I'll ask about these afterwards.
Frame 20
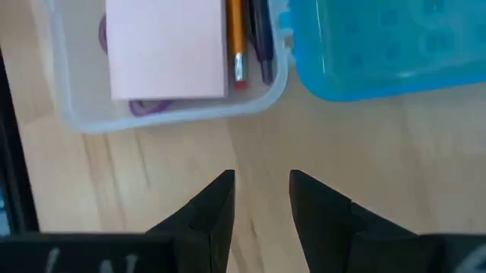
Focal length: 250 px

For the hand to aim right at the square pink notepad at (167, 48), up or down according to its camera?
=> up
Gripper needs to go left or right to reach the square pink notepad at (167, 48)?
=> left
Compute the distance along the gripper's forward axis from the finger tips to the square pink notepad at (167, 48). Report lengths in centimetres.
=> 5.1 cm
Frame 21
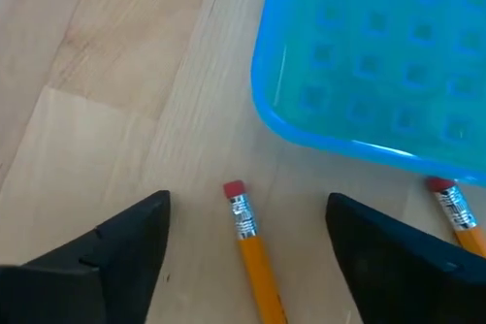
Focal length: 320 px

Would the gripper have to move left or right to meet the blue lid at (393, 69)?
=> right
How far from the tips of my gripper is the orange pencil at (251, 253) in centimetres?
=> 1.5 cm
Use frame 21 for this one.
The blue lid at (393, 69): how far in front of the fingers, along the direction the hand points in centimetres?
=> 1.6 cm
